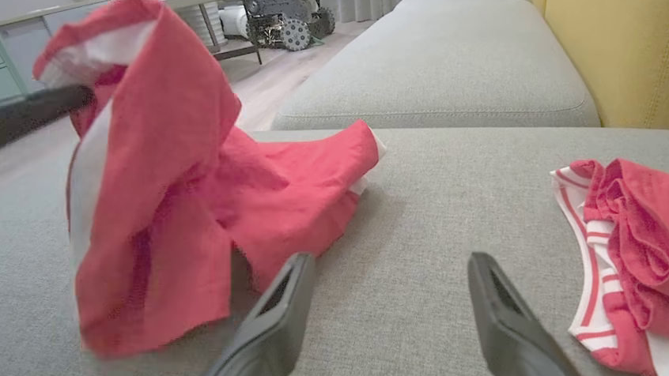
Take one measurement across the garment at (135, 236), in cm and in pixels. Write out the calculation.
Physical size ≈ 15.9 cm
Endpoints: (80, 329), (228, 83)
Size in pixels = √((228 - 80)² + (329 - 83)²) = 287 px
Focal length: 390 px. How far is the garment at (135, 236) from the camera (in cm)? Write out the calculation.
Distance from the camera = focal length · physical size / size in pixels = 390 · 15.9 / 287 = 21.6 cm
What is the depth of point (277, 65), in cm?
246.4
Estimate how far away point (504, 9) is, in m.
1.155
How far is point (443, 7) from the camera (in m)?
1.253
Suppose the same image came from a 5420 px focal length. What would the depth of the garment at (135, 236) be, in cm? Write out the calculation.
Distance from the camera = focal length · physical size / size in pixels = 5420 · 15.9 / 287 = 300.3 cm
